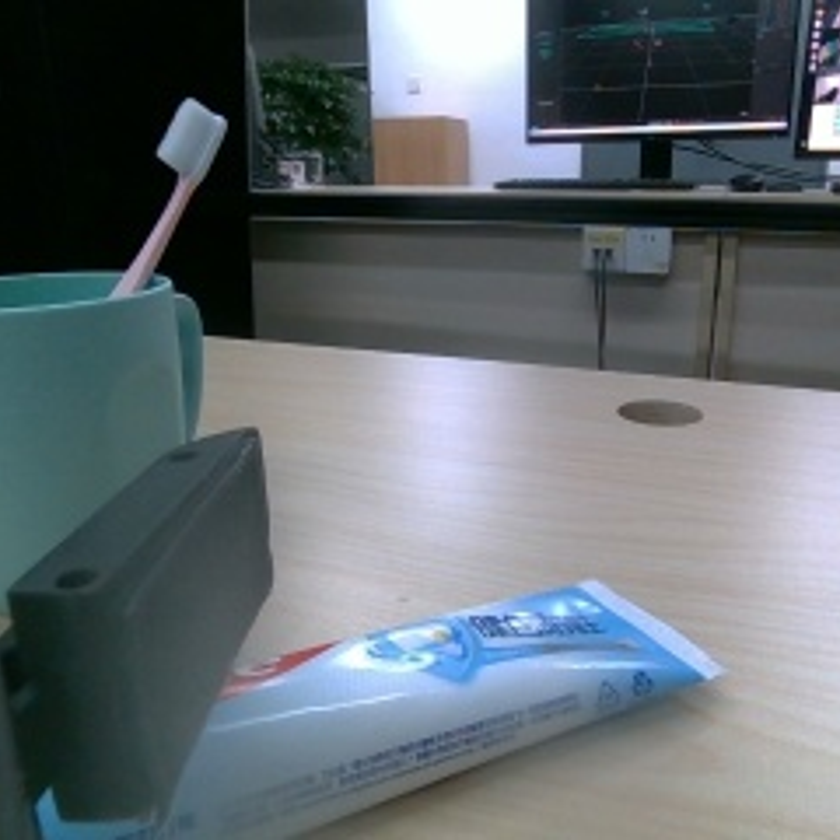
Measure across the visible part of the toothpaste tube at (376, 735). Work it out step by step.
Real size ≈ 3.6 cm
Endpoints: (343, 643), (396, 791)
Size in the image = √((396 - 343)² + (791 - 643)²) = 157 px
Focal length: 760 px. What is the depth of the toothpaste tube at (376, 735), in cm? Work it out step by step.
Distance = focal length · real size / size in the image = 760 · 3.6 / 157 = 17.4 cm
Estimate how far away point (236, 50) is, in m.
1.578
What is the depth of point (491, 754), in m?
0.175
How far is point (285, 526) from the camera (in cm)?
30.6
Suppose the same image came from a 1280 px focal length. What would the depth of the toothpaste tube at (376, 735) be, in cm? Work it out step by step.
Distance = focal length · real size / size in the image = 1280 · 3.6 / 157 = 29.4 cm
